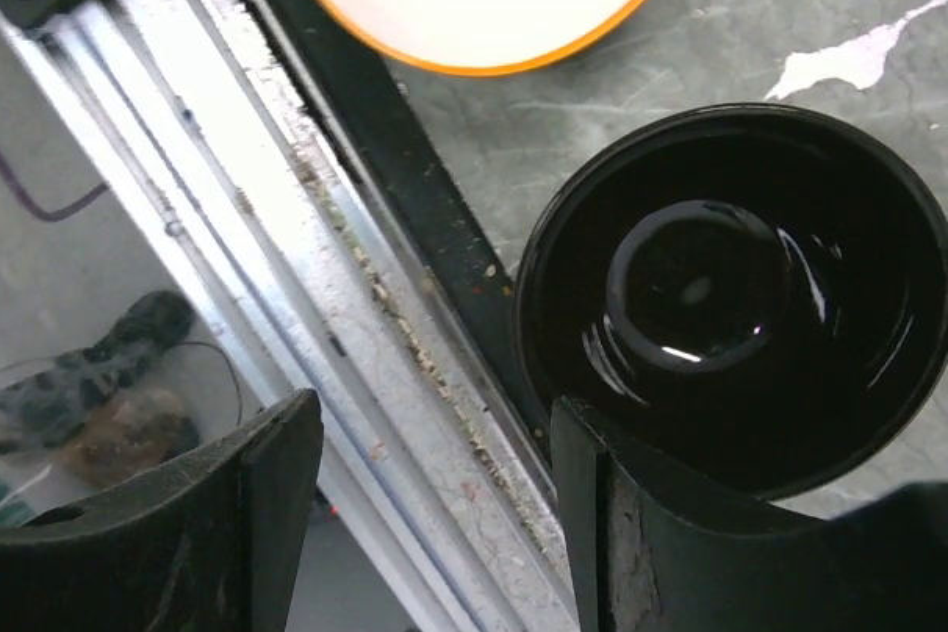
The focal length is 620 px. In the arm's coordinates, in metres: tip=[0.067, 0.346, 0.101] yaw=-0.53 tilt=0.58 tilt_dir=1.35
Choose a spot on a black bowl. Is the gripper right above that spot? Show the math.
Black bowl: at (734, 279)
Going straight down, the gripper lands at: (503, 291)
Error right in the picture ~ 0.081 m
Error up in the picture ~ 0.014 m
Picture right, in the arm's axes = (cos(yaw), sin(yaw)) = (cos(-0.53), sin(-0.53)) = (0.863, -0.506)
Picture up, in the arm's axes = (-sin(yaw), cos(yaw)) = (0.506, 0.863)
Move = error right * picture right + error up * picture up = 0.081 * (0.863, -0.506) + 0.014 * (0.506, 0.863) = (0.077, -0.029) m
New position = tip + move = (0.067, 0.346) + (0.077, -0.029) = (0.144, 0.317) m
Distance to move = sqrt(0.077**2 + (-0.029)**2) = 0.082 m
Lined up (within 0.02 m)? 0.082 >= 0.02, so no
